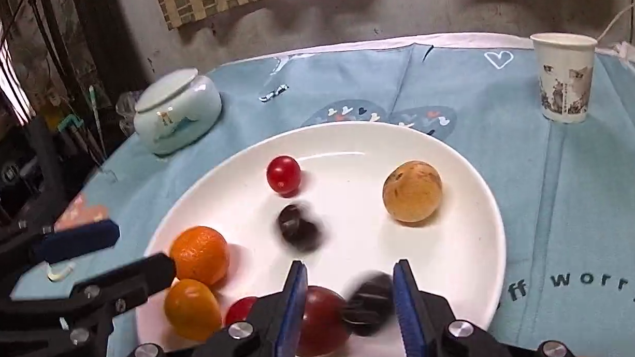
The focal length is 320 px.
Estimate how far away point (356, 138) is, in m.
0.274
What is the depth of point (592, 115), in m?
0.255
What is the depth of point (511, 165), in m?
0.240
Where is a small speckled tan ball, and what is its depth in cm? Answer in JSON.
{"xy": [413, 186], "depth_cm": 19.9}
